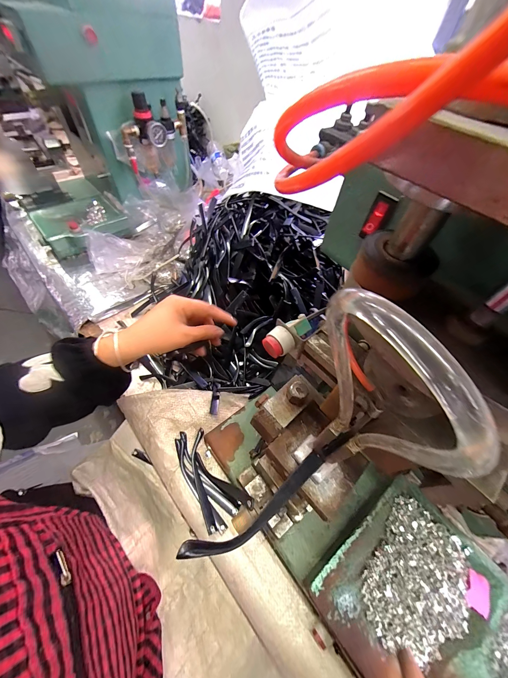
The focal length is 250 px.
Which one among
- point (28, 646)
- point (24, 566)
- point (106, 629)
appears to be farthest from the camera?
point (106, 629)

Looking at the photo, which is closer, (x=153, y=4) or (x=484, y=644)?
(x=484, y=644)

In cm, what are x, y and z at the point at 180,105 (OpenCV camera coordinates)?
(-17.2, -55.1, 59.2)

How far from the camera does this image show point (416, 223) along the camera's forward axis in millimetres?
107

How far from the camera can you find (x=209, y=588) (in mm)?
392

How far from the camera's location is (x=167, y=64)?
62.4cm

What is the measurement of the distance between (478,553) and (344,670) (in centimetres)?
21.5

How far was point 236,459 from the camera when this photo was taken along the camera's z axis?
0.376 m

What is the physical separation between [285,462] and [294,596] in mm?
240

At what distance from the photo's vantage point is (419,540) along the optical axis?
314 millimetres

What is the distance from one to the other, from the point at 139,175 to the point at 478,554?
0.969m

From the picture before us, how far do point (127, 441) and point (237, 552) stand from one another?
0.295m

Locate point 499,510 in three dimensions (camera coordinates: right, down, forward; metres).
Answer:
(0.137, 0.096, 0.140)

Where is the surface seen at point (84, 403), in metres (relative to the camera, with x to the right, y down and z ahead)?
(-0.237, 0.090, 0.351)

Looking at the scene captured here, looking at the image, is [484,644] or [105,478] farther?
[105,478]

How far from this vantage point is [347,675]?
28.9 cm

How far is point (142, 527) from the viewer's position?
1.256ft

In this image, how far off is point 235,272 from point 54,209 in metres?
0.564

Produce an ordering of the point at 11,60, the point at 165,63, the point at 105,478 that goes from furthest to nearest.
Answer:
the point at 165,63 → the point at 11,60 → the point at 105,478

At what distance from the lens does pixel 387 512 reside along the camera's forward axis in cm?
33.3

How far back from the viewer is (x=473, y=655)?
0.881ft

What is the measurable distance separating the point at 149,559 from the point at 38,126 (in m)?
1.491

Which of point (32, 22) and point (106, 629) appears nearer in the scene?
point (106, 629)
